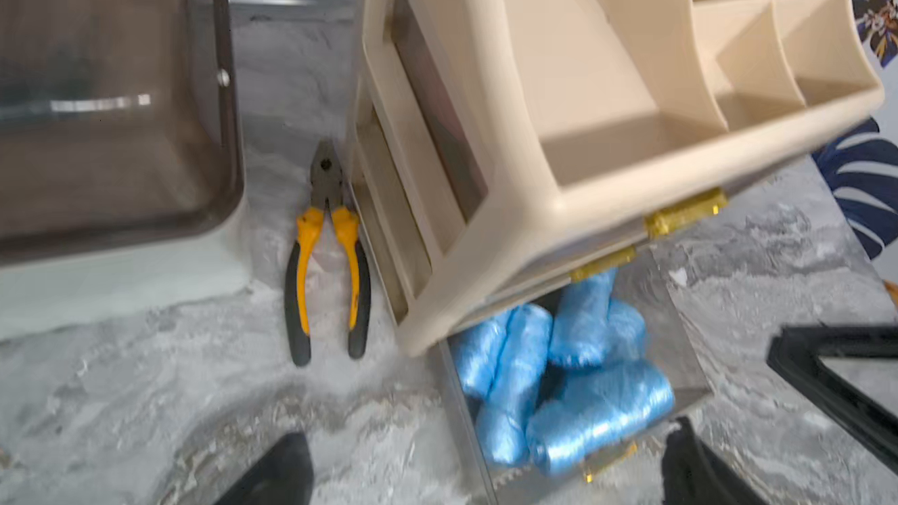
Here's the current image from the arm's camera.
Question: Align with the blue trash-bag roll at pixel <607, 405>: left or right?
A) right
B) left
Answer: A)

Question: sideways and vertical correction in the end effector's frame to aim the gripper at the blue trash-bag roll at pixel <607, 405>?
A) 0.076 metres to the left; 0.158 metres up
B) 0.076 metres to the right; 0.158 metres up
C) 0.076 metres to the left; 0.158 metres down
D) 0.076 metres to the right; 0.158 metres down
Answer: D)

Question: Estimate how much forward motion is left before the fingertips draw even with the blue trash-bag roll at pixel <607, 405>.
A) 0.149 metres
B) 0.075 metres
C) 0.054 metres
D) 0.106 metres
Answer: A)

